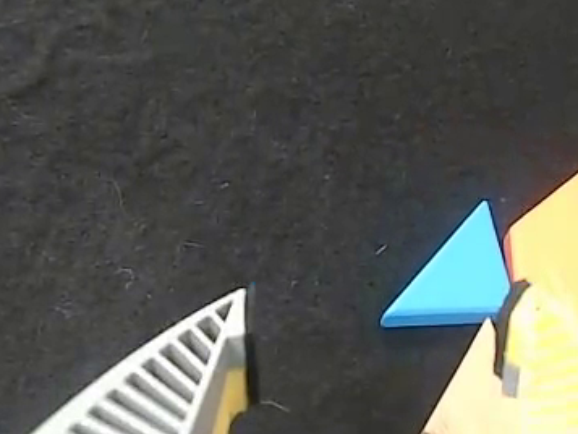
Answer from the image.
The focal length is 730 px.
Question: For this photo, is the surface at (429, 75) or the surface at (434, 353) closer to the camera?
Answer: the surface at (434, 353)

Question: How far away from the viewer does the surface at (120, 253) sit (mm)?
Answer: 197 millimetres

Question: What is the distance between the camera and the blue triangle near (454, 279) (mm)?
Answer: 190 millimetres

